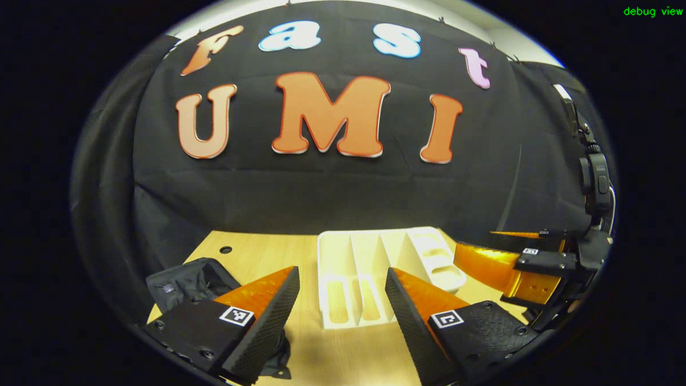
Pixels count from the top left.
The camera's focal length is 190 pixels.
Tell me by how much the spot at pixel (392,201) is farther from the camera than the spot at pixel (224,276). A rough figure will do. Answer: 31 centimetres
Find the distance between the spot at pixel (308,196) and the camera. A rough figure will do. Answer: 68 centimetres
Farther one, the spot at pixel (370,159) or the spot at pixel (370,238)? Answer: the spot at pixel (370,159)
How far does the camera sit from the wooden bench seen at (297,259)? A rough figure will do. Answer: 60 centimetres
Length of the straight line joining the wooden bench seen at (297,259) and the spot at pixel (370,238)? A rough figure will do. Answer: 29 centimetres
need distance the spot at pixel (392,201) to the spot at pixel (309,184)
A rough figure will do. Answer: 33 centimetres
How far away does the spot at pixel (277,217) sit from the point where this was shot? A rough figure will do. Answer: 71 centimetres
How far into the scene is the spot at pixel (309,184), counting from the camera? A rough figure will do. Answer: 66 centimetres
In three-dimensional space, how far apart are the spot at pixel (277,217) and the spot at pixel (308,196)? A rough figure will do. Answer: 17 centimetres
